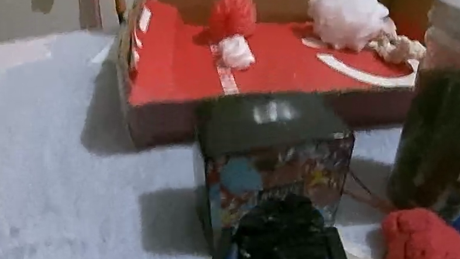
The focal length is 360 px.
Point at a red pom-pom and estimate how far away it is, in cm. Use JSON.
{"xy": [233, 14], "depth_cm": 36.1}
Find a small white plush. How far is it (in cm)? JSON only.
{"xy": [350, 19], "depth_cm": 38.2}
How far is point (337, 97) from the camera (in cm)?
24.1
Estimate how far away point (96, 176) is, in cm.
20.8
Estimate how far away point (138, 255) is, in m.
0.17
